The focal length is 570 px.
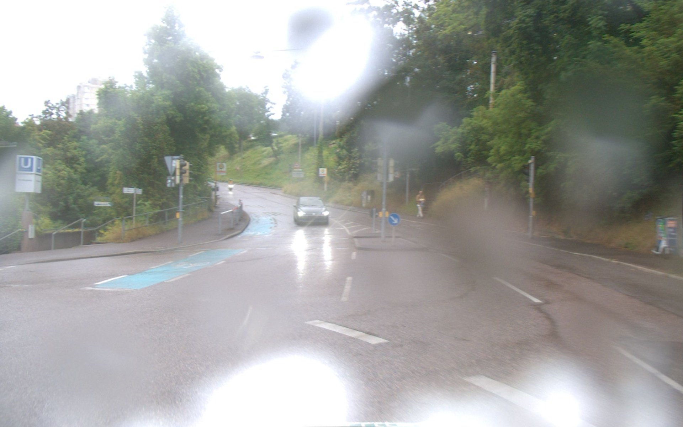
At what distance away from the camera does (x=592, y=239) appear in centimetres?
2197

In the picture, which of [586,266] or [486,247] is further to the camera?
[486,247]

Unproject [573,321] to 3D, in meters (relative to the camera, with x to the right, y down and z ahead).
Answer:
(3.08, 1.45, 7.80)

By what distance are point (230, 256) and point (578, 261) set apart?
32.5ft

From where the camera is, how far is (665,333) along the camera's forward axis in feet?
23.9

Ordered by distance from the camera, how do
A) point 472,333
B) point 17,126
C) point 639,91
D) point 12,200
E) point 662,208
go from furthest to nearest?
1. point 17,126
2. point 12,200
3. point 662,208
4. point 639,91
5. point 472,333

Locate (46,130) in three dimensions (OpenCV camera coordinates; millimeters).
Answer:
(-37236, -9351, 71014)

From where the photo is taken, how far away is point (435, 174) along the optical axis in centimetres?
4576

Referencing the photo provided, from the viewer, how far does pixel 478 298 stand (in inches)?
383

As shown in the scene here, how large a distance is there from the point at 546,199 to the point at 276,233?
492 inches

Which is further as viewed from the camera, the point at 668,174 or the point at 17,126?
the point at 17,126

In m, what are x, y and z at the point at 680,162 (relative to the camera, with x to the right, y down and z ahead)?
(9.24, -1.26, 15.90)

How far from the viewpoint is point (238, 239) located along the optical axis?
23072 mm

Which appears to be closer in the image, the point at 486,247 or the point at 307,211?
the point at 486,247

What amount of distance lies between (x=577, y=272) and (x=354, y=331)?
26.8ft

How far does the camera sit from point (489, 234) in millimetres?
26022

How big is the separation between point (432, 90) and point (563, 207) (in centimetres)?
1976

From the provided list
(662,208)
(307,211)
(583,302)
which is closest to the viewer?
(583,302)

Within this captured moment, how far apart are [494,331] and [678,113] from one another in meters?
9.66

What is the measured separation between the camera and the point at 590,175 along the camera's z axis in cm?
2357

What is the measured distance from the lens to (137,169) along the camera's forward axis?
27.1m

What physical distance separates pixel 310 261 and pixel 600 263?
25.6 ft

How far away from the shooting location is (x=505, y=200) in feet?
105
